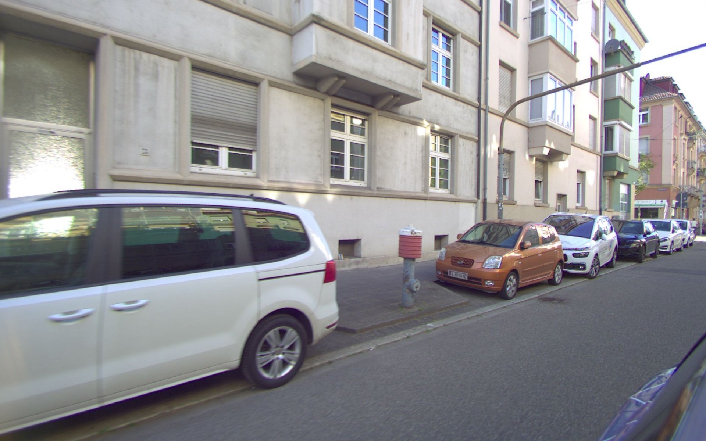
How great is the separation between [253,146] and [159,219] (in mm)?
5020

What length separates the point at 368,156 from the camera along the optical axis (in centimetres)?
972

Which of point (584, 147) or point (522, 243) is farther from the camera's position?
point (584, 147)

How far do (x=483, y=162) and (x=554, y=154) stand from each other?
20.5 ft

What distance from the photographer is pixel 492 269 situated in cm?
696

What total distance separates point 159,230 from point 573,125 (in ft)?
72.5

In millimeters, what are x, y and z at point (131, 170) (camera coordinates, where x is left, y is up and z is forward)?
(3547, 716, 5956)

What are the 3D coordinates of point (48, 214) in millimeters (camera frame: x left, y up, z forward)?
(1991, 10, 2424)

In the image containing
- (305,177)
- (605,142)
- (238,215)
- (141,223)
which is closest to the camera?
(141,223)

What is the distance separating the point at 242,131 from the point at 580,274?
31.1 feet

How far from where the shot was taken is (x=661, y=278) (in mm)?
9531

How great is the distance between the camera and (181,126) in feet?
21.3

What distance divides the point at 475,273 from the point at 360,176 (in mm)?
4205

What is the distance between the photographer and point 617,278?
945cm

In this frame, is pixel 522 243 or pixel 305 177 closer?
pixel 522 243

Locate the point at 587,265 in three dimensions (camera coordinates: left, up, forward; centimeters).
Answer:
(-625, -123, 951)

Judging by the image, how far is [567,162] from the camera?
734 inches

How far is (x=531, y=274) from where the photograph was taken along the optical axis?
7.61m

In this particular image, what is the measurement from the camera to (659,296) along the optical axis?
23.7 ft

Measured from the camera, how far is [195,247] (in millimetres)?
2925

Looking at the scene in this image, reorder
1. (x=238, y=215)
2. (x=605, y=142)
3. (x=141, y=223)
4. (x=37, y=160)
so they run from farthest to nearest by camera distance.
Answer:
(x=605, y=142), (x=37, y=160), (x=238, y=215), (x=141, y=223)

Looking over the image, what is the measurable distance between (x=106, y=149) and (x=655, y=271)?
14.0 meters

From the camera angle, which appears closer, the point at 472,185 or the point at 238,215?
the point at 238,215
